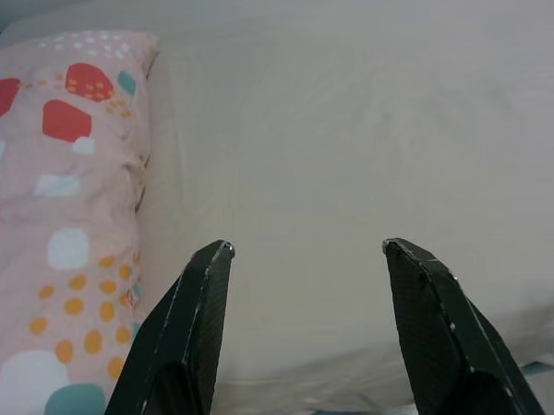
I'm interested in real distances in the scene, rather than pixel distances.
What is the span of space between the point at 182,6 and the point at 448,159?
0.631 metres

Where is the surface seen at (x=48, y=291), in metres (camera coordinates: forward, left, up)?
(0.302, 0.182, -0.067)

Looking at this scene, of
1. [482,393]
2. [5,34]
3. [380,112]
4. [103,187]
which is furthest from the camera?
[5,34]

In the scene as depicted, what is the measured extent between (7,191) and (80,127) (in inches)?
3.80

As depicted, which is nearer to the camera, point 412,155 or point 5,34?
point 412,155

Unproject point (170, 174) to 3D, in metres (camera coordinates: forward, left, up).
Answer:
(0.491, 0.137, 0.042)

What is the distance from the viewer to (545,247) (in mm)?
362

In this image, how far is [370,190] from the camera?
17.07 inches

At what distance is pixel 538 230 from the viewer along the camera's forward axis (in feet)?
1.226

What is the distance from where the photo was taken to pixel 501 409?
0.204 feet

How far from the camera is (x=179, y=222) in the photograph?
1.465 ft

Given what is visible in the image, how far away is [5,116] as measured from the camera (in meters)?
0.410

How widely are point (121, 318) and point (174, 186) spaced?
0.203 meters

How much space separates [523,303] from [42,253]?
0.437 metres

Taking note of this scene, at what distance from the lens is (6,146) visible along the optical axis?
1.260ft

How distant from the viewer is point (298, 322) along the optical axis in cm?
35.9

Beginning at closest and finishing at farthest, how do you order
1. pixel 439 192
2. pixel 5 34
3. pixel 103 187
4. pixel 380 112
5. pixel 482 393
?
1. pixel 482 393
2. pixel 103 187
3. pixel 439 192
4. pixel 380 112
5. pixel 5 34

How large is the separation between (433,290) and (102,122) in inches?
17.10

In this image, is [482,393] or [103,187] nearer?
[482,393]

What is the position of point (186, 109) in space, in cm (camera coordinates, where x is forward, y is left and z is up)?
(56.5, 13.3, 14.5)

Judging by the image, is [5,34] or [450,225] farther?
[5,34]

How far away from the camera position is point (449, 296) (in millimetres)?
78

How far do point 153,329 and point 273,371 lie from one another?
12.43 inches
